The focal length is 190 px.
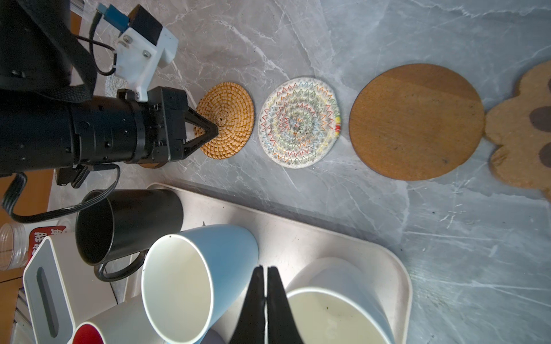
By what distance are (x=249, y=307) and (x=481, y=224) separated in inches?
8.67

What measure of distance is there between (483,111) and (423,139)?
0.05m

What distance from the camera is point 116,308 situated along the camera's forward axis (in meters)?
0.27

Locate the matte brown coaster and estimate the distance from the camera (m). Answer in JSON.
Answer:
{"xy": [415, 122], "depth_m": 0.187}

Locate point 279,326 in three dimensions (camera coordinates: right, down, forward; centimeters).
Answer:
(0.3, 4.7, 6.1)

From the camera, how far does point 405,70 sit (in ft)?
0.64

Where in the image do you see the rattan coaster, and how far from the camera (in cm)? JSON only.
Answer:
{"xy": [230, 119], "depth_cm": 28.0}

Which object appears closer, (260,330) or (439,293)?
(260,330)

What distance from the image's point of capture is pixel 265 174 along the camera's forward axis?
0.842 feet

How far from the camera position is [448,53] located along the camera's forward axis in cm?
19.1

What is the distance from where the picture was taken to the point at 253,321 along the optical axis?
63 millimetres

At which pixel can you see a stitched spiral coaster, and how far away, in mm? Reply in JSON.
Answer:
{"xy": [298, 122], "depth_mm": 239}

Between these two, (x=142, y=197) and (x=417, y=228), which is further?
(x=142, y=197)

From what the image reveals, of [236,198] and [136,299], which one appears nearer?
[236,198]

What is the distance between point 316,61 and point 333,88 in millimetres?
42

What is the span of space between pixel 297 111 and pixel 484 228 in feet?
0.67

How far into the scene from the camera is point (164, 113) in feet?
0.58

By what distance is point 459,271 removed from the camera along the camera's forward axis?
0.17 meters

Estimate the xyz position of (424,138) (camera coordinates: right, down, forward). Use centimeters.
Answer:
(14.8, -2.5, 18.4)

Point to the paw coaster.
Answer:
(521,134)

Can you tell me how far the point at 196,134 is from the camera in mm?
305
